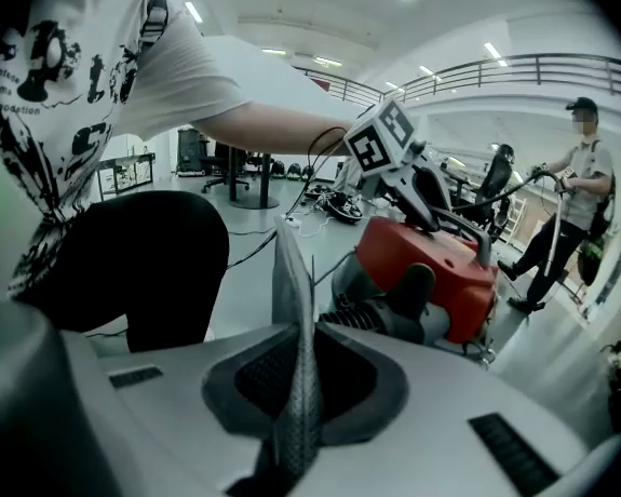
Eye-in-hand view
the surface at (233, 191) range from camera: 1.619 meters
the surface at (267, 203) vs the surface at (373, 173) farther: The surface at (267, 203)
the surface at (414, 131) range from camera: 0.198 meters
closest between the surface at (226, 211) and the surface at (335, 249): The surface at (335, 249)
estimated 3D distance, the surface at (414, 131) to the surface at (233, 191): 1.799 meters
